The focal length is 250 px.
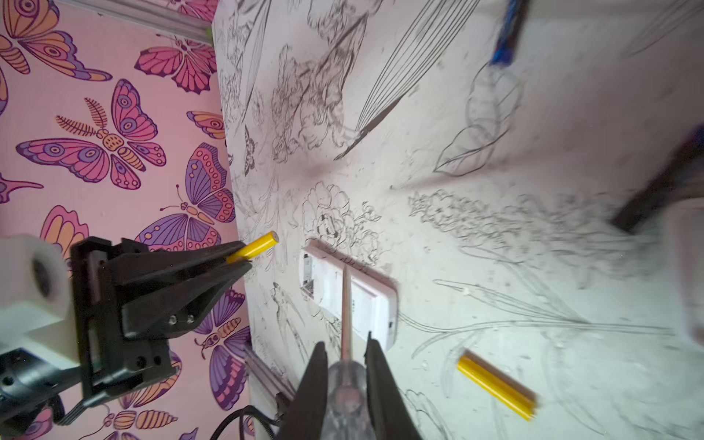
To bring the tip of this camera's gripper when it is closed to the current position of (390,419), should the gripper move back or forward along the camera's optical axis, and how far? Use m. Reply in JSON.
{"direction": "back", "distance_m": 0.037}

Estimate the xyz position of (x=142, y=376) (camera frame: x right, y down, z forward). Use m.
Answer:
(-0.133, 0.100, 0.163)

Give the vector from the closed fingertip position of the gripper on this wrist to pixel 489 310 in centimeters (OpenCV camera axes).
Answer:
(9.2, 0.7, 6.3)

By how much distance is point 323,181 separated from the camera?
285mm

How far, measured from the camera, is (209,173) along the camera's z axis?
604 mm

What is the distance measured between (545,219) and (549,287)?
0.112ft

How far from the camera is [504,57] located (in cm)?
13.0

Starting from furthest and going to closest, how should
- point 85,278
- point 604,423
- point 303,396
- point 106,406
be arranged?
point 106,406 > point 85,278 > point 604,423 > point 303,396

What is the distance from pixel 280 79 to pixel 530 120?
0.305 meters

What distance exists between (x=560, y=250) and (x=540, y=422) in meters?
0.096

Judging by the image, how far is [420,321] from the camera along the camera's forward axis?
199mm

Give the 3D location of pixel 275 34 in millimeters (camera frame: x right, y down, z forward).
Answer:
(-95, -228, 336)

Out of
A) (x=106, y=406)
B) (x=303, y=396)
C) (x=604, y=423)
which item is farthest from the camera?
(x=106, y=406)

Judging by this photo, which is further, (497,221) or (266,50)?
(266,50)

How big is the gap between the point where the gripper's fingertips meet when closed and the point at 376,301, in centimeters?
12.3

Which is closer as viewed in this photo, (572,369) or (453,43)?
(572,369)

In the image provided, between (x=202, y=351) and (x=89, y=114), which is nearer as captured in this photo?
(x=89, y=114)

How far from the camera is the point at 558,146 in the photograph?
123mm

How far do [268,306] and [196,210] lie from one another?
292 millimetres

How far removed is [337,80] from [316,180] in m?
0.102

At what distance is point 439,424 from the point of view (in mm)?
195

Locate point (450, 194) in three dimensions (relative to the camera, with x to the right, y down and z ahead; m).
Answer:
(0.071, -0.013, 0.169)

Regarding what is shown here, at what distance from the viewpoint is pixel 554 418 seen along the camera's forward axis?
0.447 feet

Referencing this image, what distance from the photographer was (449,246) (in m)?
0.173

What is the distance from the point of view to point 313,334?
0.341 m

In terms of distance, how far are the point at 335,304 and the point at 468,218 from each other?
162 millimetres

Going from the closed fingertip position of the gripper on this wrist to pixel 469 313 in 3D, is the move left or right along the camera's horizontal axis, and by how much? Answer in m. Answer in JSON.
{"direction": "right", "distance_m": 0.085}
